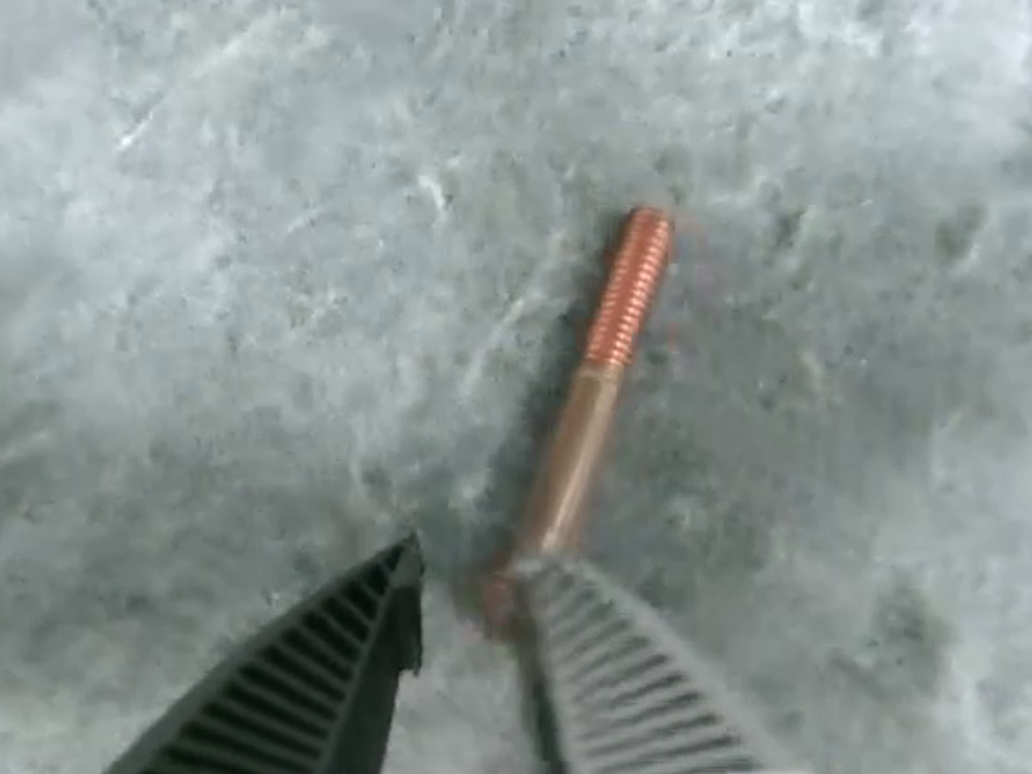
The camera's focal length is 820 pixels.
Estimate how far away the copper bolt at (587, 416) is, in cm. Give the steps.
Actual size ~ 7.5 cm
Edge pixels: (504, 630), (666, 214)
Size in pixels = sqrt((666 - 504)**2 + (630 - 214)**2) = 446 px
Distance from the camera = focal length * actual size / size in pixels = 820 * 7.5 / 446 = 13.8 cm
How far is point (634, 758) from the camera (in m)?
0.082
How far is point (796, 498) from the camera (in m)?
0.142
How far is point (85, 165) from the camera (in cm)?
14.0
